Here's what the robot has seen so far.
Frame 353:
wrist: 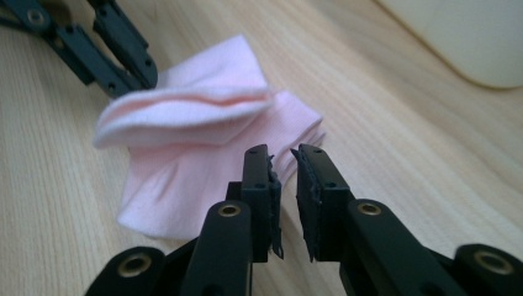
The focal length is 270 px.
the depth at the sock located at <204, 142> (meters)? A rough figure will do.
0.11
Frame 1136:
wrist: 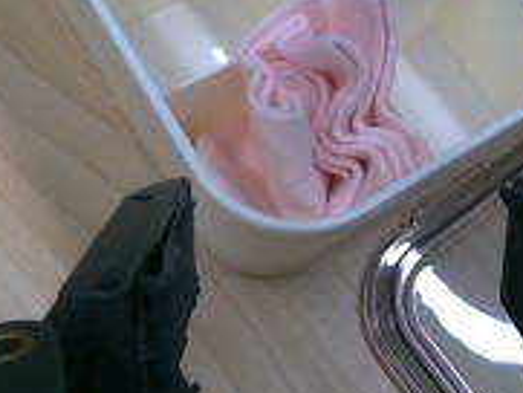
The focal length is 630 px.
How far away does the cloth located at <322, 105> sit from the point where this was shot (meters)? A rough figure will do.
0.18
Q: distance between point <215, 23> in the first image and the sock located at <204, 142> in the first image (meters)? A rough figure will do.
0.11
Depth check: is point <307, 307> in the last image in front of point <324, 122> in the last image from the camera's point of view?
No
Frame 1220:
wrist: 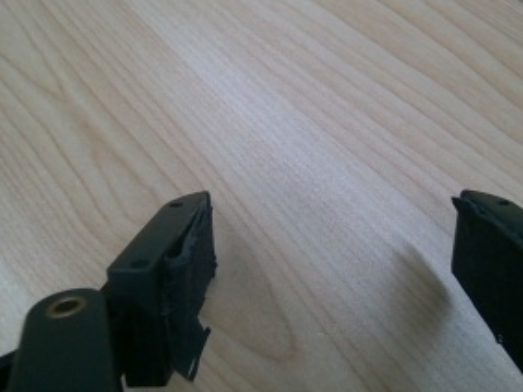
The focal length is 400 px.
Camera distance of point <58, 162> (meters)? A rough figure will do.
0.12
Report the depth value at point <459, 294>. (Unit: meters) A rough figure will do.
0.11
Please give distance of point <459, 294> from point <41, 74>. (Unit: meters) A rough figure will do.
0.14
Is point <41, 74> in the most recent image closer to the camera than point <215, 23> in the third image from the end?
Yes
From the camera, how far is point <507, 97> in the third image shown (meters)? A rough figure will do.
0.13
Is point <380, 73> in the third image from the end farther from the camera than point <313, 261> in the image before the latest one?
No
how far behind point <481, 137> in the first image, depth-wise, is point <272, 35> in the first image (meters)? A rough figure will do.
0.04
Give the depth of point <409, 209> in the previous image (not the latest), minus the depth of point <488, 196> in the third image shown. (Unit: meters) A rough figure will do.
0.14
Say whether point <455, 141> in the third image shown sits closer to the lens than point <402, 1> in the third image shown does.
Yes
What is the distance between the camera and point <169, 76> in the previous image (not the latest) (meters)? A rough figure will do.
0.23
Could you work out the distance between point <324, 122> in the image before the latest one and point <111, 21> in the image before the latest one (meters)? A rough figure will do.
0.06
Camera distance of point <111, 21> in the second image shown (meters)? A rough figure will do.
0.15
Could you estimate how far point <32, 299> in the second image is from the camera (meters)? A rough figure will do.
0.20
